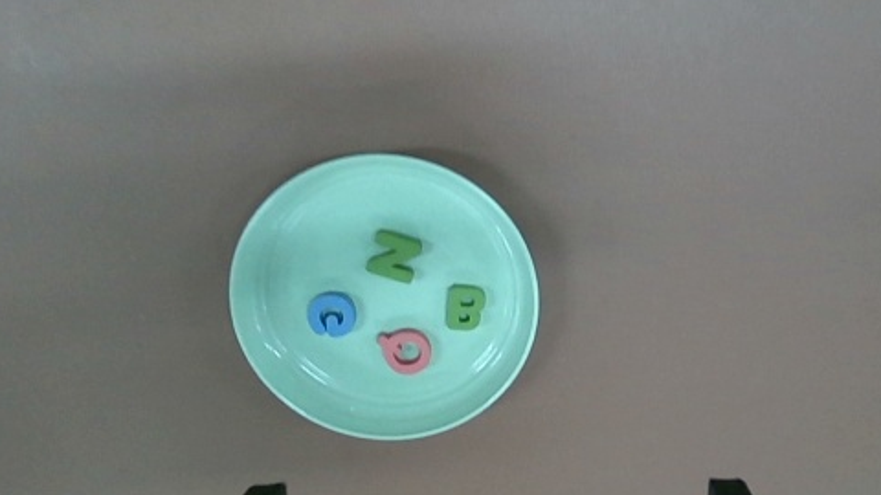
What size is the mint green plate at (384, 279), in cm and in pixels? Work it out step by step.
Real size ≈ 19.8 cm
Edges: (230, 297), (538, 297)
Apparent size = 538 - 230 = 308 px
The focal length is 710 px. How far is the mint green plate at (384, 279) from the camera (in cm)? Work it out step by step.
Distance = focal length × real size / apparent size = 710 × 19.8 / 308 = 45.6 cm
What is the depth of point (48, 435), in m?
0.507
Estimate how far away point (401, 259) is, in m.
0.473
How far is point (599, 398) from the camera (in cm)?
51.8
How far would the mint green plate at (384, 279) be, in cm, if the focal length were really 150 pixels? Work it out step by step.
Distance = focal length × real size / apparent size = 150 × 19.8 / 308 = 9.6 cm
